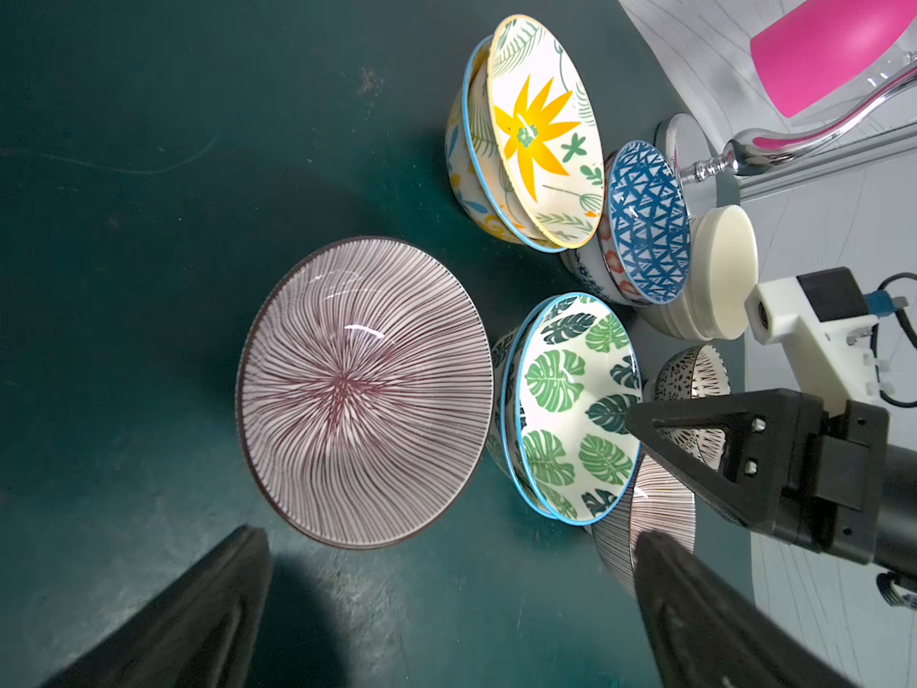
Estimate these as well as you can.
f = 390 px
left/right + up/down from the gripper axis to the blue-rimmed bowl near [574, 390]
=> 8.6 cm right / 6.8 cm down.
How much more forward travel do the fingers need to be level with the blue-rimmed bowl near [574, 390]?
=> Around 16.4 cm.
